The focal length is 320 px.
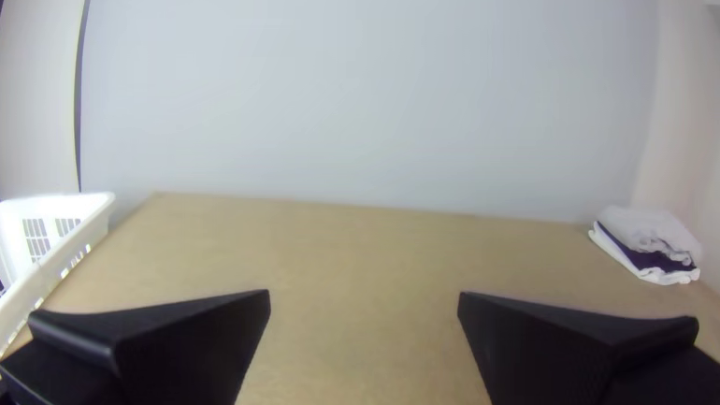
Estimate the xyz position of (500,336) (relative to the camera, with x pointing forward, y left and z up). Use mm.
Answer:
(77, -38, -36)

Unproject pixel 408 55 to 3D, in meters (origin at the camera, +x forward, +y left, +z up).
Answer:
(0.665, -0.107, 0.330)

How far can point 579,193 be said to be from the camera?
86.2 cm

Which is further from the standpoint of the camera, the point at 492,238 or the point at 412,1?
the point at 412,1

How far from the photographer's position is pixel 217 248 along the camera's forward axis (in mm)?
351

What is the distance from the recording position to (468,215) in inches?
23.24

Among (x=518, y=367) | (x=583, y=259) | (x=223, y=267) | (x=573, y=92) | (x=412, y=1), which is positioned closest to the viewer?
(x=518, y=367)

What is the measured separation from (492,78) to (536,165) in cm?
27.9

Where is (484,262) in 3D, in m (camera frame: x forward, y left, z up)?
(0.418, -0.173, -0.082)

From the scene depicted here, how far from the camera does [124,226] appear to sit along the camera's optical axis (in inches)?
13.88

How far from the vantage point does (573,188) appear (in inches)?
33.48

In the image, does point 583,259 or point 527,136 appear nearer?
point 583,259

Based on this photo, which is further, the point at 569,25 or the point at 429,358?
the point at 569,25

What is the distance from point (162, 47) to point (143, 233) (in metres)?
0.509

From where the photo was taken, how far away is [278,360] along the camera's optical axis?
0.717 feet

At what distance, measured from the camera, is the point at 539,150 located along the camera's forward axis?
787 millimetres

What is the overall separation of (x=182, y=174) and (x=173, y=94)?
0.199 metres

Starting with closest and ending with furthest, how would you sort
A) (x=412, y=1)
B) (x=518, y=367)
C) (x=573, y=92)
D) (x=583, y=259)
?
(x=518, y=367), (x=583, y=259), (x=412, y=1), (x=573, y=92)

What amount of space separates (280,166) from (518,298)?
57.5cm

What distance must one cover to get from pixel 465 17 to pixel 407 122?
29.7cm

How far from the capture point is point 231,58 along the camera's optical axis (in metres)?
0.629

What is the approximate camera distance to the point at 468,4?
2.051ft

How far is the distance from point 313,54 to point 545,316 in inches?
27.40
